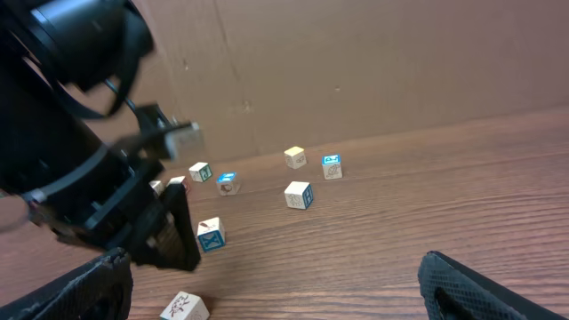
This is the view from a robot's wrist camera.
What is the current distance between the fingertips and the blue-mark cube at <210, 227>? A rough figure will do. 32 cm from the fingertips.
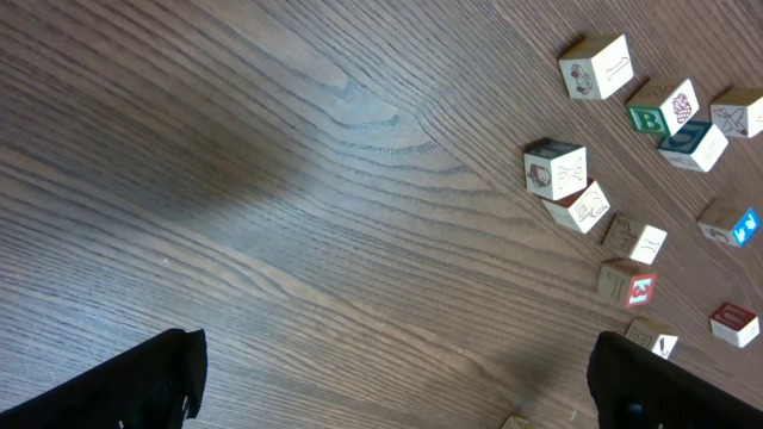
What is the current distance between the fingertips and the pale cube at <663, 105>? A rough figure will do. 30 cm from the fingertips.
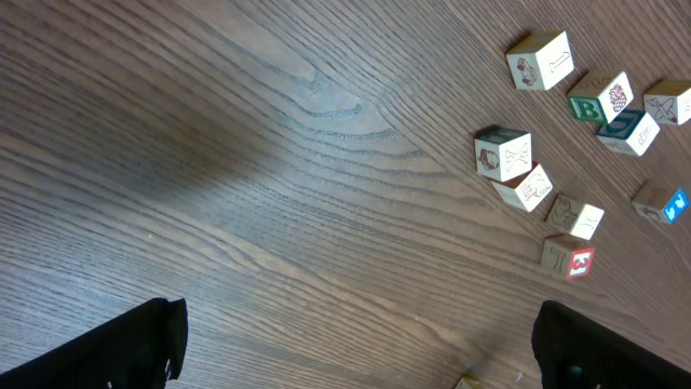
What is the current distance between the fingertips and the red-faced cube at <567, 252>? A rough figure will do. 31 cm from the fingertips.
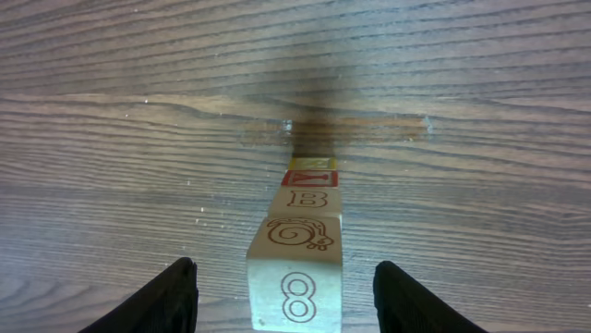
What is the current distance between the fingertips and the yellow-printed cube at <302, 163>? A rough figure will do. 11 cm from the fingertips.
